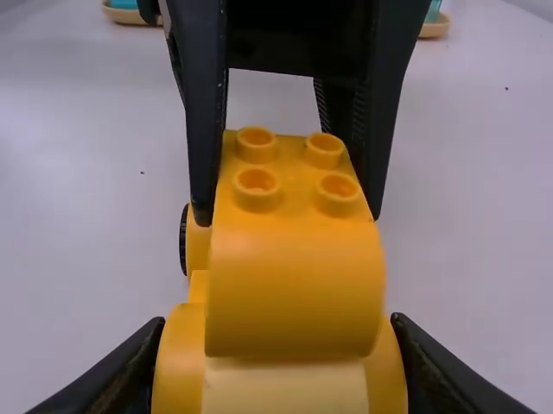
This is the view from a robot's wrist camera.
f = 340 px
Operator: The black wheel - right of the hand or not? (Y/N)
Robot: N
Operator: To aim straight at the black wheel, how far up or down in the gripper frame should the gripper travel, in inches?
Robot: up 0.4
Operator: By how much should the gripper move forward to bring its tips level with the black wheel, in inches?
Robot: 0.9
